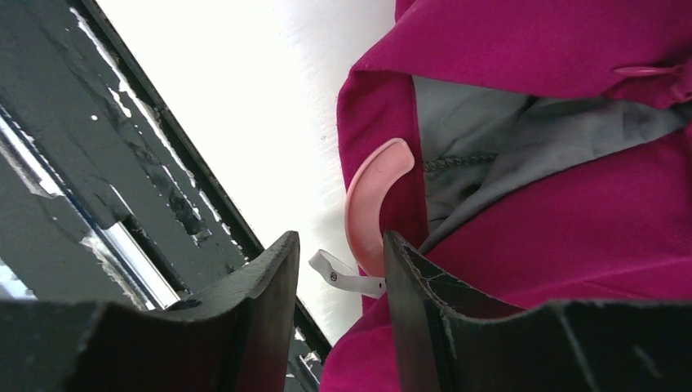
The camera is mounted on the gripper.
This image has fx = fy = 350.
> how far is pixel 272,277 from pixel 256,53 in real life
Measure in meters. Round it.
The distance is about 0.12 metres.
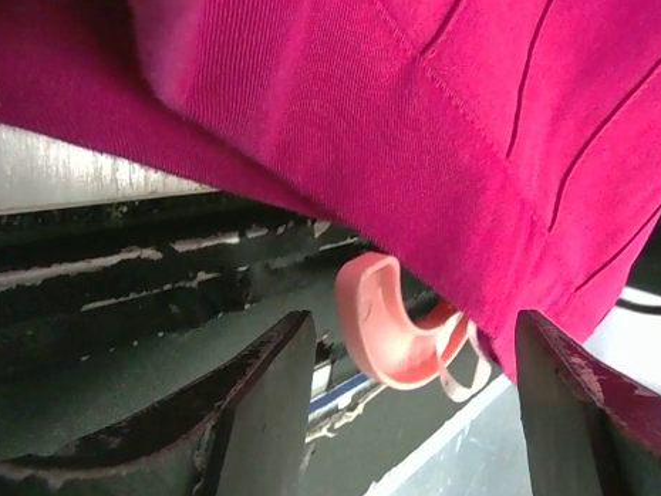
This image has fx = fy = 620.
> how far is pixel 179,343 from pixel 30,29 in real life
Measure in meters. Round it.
The distance is about 0.07 metres.
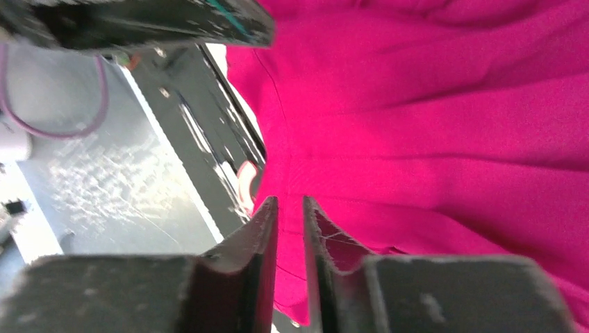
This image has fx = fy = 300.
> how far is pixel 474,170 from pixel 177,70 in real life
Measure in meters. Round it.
The distance is about 0.37 metres.
